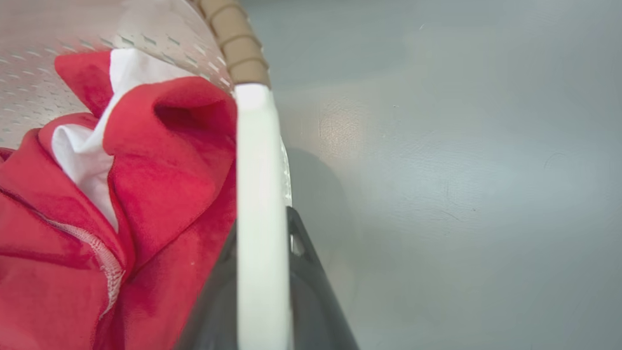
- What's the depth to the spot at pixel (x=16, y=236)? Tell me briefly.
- Estimated at 14.4 cm.
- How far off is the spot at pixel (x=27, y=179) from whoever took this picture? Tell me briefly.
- Somewhere near 15.0 cm.
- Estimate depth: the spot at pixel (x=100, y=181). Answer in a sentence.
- The spot at pixel (x=100, y=181) sits about 15.4 cm away.
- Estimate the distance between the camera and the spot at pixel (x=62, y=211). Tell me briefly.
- About 15.2 cm.
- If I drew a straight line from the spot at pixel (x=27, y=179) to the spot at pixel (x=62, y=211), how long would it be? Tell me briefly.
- Around 2.5 cm, point to point.
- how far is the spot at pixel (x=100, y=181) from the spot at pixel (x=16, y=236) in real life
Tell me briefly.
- Close to 5.3 cm.
